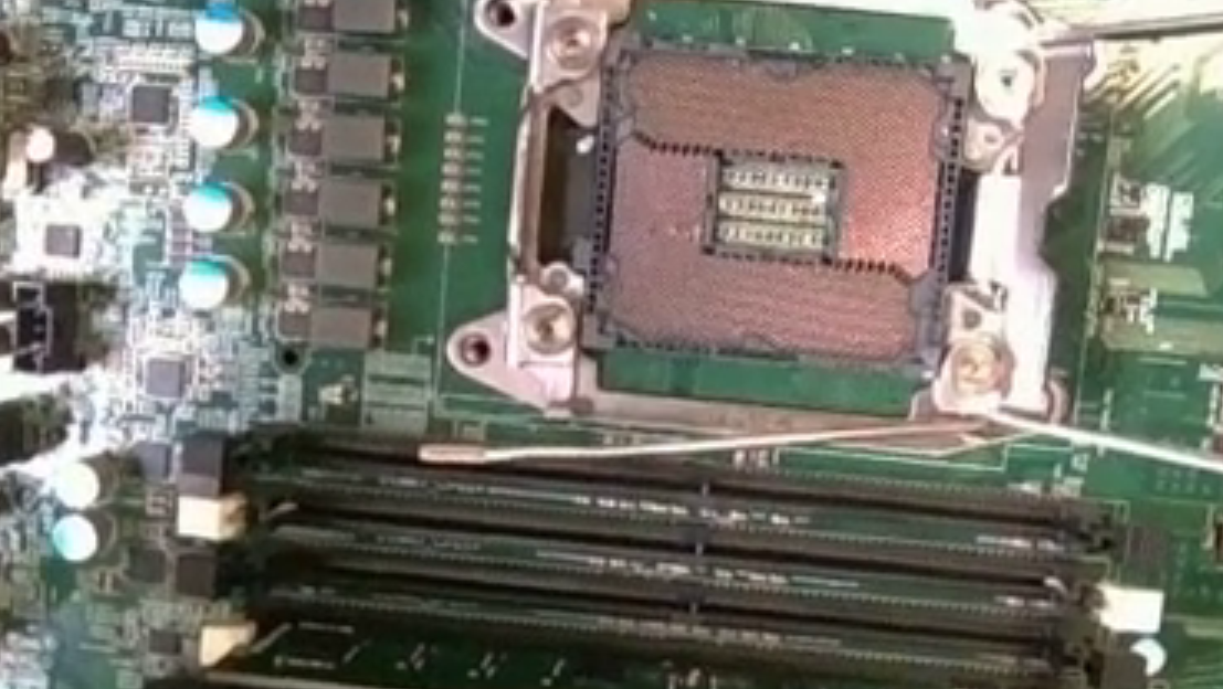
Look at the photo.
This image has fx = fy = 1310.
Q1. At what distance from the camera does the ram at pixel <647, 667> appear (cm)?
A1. 21.5

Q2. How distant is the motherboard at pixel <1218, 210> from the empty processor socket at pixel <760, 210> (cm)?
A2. 7.4

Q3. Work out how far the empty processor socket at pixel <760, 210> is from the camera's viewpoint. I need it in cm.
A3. 21.5

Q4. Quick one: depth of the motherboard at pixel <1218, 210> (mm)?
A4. 212

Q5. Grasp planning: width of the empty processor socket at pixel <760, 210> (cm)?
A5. 5.7

